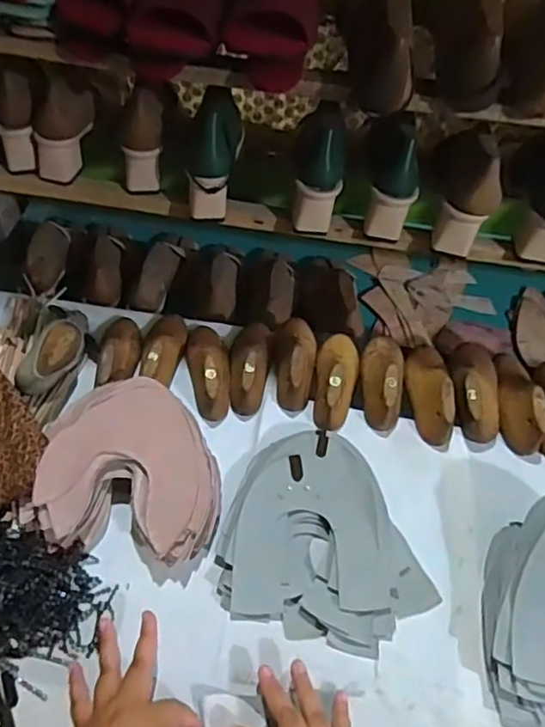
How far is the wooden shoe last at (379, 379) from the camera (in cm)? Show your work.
Endpoints: (383, 335), (379, 432)
Actual size ≈ 11.8 cm
Size in the image = √((383 − 379)² + (432 − 335)²) = 97 px
Focal length ≈ 600 px
Distance from the camera = focal length × actual size ÷ size in the image = 600 × 11.8 ÷ 97 = 73.0 cm
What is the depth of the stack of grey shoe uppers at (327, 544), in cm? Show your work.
Endpoints: (260, 450), (374, 659)
Actual size ≈ 24.8 cm
Size in the image = √((374 − 260)² + (659 − 450)²) = 238 px
Distance from the camera = focal length × actual size ÷ size in the image = 600 × 24.8 ÷ 238 = 62.5 cm
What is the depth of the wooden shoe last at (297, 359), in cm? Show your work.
Endpoints: (296, 317), (292, 412)
Actual size ≈ 12.0 cm
Size in the image = √((296 − 292)² + (412 − 317)²) = 95 px
Distance from the camera = focal length × actual size ÷ size in the image = 600 × 12.0 ÷ 95 = 75.8 cm
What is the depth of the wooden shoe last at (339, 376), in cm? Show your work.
Endpoints: (339, 333), (334, 431)
Actual size ≈ 12.0 cm
Size in the image = √((339 − 334)² + (431 − 333)²) = 98 px
Distance from the camera = focal length × actual size ÷ size in the image = 600 × 12.0 ÷ 98 = 73.5 cm
